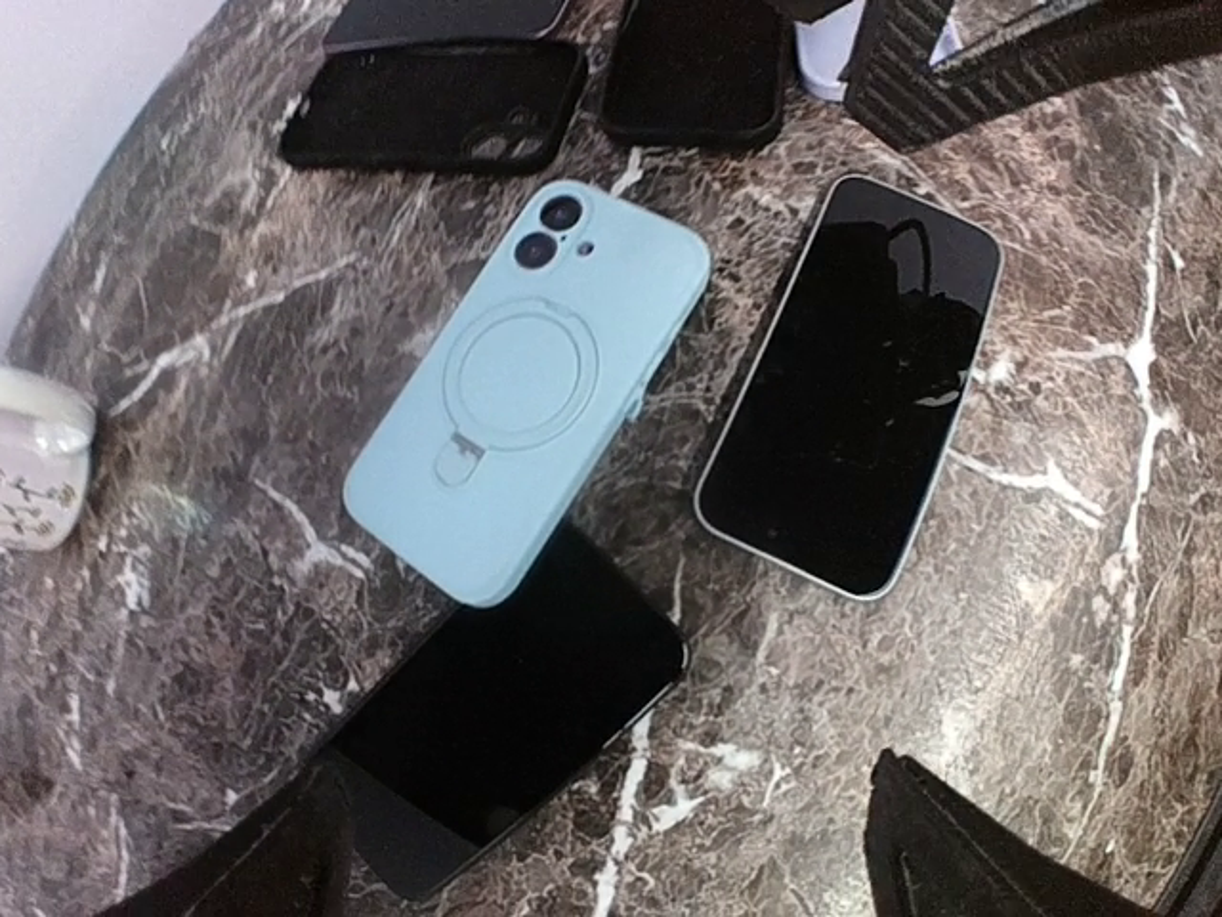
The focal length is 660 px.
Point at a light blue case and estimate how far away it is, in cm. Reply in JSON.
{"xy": [478, 459], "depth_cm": 21.6}
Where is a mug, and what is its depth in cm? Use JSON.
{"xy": [48, 421], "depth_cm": 23.0}
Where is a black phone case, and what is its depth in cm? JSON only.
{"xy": [455, 106], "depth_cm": 26.4}
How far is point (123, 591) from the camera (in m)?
0.260
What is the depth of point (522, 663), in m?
0.211
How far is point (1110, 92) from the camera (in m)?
0.209
